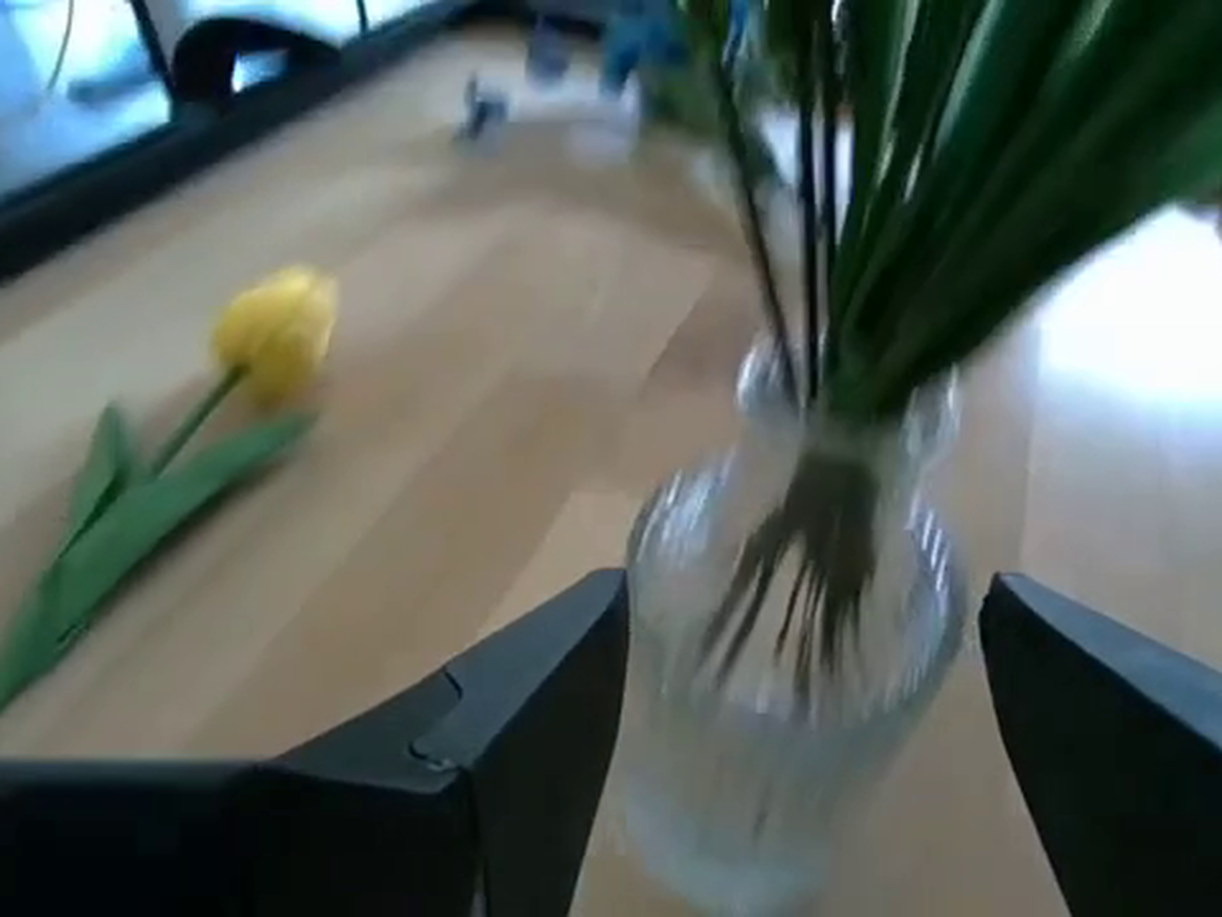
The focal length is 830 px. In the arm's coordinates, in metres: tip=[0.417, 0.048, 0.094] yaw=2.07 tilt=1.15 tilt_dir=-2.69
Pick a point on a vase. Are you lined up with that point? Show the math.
Vase: at (800, 635)
Spot straight below the gripper: (766, 706)
Error right in the image ≈ 0.003 m
Error up in the image ≈ 0.005 m
Image right, in the arm's axes = (cos(yaw), sin(yaw)) = (cos(2.07), sin(2.07)) = (-0.479, 0.878)
Image up, in the arm's axes = (-sin(yaw), cos(yaw)) = (-0.878, -0.479)
Move = error right * image right + error up * image up = 0.003 * (-0.479, 0.878) + 0.005 * (-0.878, -0.479) = (-0.006, 0.000) m
New position = tip + move = (0.417, 0.048) + (-0.006, 0.000) = (0.411, 0.048) m
Length of the move = sqrt((-0.006)^2 + 0.000^2) = 0.006 m
Lined up (within 0.02 m)? 0.006 < 0.02, so yes
